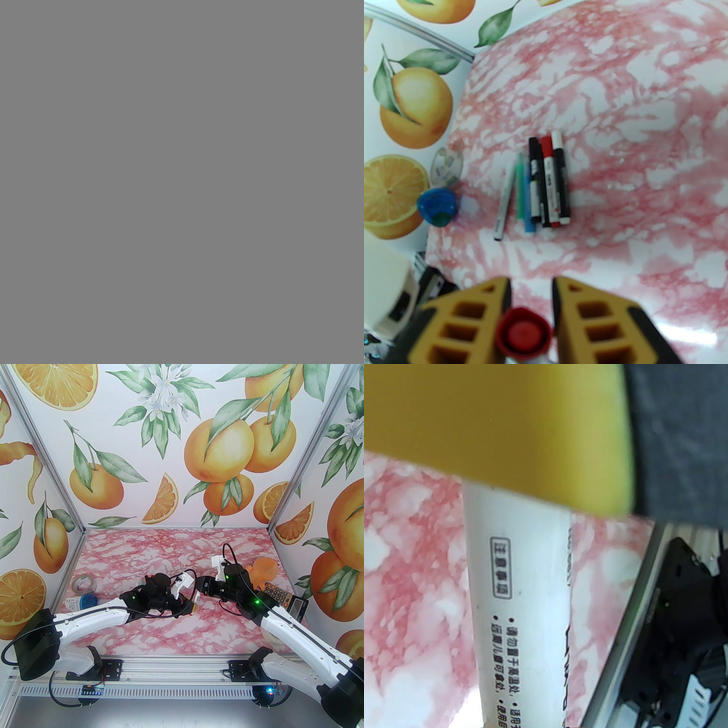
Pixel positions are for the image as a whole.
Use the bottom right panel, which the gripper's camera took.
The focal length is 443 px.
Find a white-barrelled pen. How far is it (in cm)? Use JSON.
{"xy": [519, 601], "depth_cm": 6.2}
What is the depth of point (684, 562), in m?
0.432
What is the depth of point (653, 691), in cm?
34.1
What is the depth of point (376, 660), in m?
0.236
